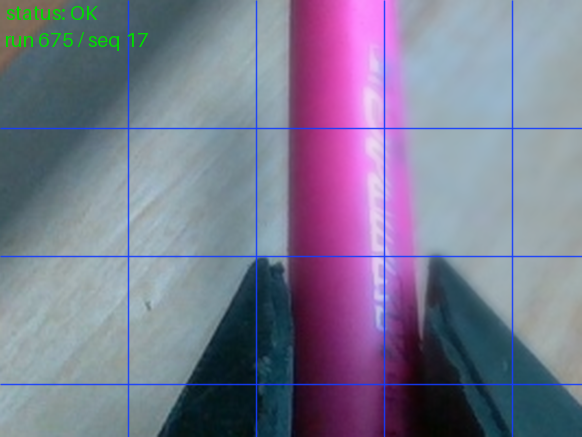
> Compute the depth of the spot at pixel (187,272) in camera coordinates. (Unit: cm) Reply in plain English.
The spot at pixel (187,272) sits about 25.7 centimeters away.
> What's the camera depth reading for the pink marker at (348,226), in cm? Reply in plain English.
The pink marker at (348,226) sits about 9.9 centimeters away.
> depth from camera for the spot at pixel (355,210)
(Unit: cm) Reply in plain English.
10.0 centimeters or so.
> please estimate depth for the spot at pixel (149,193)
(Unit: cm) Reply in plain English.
About 26.7 centimeters.
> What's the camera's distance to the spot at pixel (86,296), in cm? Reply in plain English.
Roughly 25.4 centimeters from the viewpoint.
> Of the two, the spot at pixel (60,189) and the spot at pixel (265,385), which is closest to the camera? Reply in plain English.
The spot at pixel (265,385), I think.
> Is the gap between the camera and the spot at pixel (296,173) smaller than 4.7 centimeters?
no
